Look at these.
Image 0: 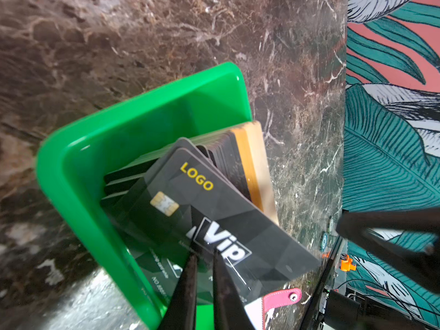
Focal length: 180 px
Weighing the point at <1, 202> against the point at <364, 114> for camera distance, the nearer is the point at <1, 202>.
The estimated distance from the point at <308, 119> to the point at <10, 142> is 33.0 cm.
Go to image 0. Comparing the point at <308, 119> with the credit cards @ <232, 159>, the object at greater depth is the point at <308, 119>.
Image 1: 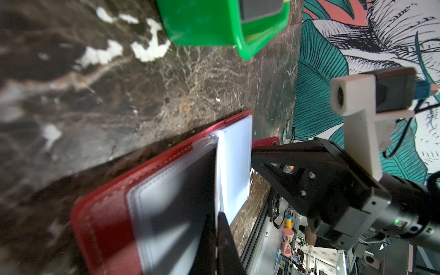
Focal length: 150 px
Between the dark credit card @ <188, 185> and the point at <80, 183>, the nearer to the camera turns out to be the point at <80, 183>.
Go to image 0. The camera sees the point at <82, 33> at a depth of 7.6 cm.
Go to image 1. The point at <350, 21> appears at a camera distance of 46.3 cm.
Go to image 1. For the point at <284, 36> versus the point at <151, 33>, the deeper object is the point at <284, 36>.
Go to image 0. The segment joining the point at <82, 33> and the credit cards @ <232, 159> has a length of 8.8 cm.
